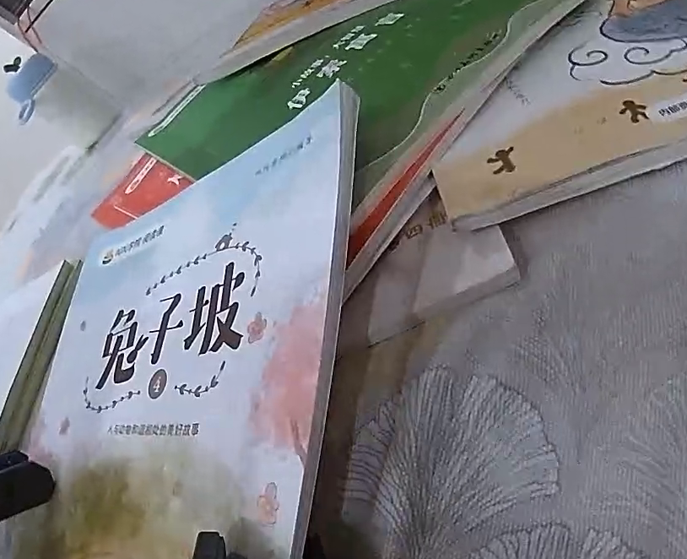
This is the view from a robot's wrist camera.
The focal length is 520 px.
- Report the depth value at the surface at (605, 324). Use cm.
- 10.4 cm, roughly.
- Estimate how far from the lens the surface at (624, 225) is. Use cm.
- Roughly 11.5 cm from the viewpoint.
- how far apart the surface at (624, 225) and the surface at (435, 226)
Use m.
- About 0.052 m apart.
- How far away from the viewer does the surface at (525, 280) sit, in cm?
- Depth: 12.2 cm.
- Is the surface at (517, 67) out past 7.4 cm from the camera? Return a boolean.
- True
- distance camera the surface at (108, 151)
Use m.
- 0.468 m, roughly.
